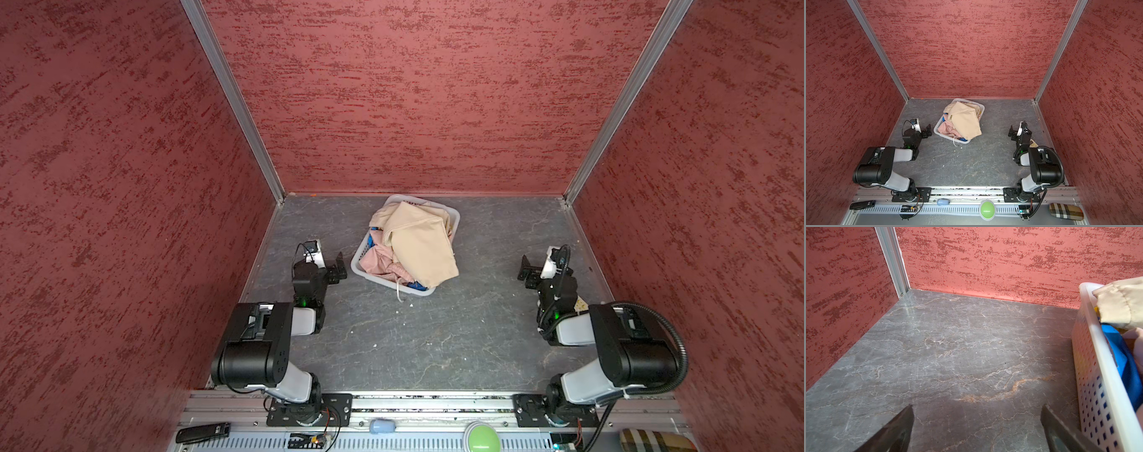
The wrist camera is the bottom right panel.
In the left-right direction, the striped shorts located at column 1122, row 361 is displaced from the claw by 14.2 centimeters to the right.
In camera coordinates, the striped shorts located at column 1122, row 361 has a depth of 12.5 centimeters.
